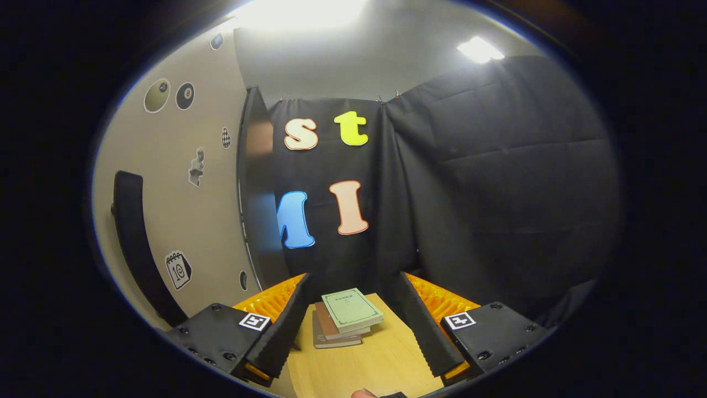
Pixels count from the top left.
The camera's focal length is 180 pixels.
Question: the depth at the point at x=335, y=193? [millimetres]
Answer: 903

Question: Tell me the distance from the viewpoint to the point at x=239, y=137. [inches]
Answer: 12.9

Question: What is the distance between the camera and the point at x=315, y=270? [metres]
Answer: 0.808

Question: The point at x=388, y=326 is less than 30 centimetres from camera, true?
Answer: no

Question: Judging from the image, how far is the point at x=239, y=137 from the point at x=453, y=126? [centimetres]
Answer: 89.2

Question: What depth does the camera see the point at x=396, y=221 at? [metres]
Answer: 0.908

